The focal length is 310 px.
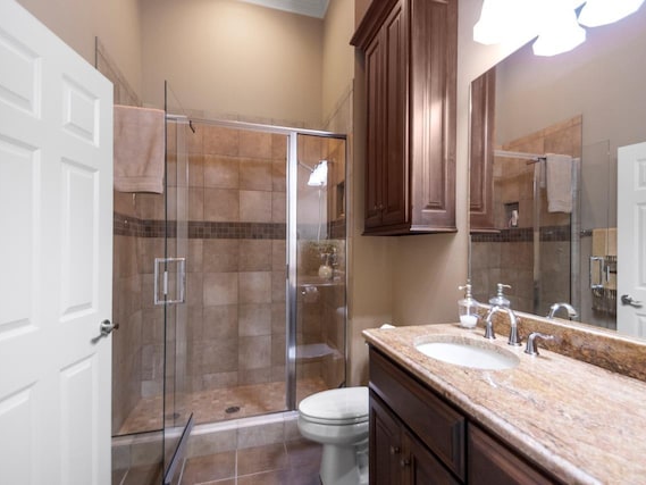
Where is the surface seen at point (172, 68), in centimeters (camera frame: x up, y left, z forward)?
(150, 129, 271)

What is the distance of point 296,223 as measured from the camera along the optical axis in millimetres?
2378

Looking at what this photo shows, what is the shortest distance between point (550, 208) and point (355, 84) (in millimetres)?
1556

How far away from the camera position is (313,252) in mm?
2430

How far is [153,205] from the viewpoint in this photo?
2.26 m

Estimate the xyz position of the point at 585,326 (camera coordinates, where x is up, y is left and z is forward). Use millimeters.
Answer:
(-268, -840, 940)

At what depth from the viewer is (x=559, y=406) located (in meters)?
0.65

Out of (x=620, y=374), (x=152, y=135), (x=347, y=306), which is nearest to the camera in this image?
(x=620, y=374)

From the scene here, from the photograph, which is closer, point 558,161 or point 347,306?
point 558,161

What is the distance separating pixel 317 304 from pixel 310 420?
3.39ft

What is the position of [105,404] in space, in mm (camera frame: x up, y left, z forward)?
(-713, 953, 1394)

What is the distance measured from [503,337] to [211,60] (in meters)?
3.08

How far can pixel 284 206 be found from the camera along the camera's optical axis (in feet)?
9.31

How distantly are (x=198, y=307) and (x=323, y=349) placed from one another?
44.6 inches

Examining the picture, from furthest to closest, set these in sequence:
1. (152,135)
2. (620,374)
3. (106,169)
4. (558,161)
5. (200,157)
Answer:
(200,157), (152,135), (106,169), (558,161), (620,374)

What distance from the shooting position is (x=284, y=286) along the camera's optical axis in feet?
9.55

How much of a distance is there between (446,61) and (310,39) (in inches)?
79.1

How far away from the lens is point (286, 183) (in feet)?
8.23

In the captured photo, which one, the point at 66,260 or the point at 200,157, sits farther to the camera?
the point at 200,157

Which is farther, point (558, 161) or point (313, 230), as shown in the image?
point (313, 230)

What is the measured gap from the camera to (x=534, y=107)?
116cm

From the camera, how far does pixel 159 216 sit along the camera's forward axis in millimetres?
2126

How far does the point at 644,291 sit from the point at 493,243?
57cm
